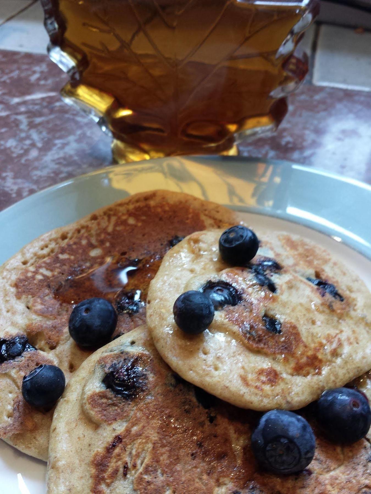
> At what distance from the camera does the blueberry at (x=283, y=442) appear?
approx. 6.3 inches
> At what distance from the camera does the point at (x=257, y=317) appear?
approx. 7.3 inches
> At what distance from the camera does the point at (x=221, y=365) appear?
approx. 6.9 inches
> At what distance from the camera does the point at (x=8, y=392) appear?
approx. 7.2 inches
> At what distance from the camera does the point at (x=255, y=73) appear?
approx. 9.2 inches
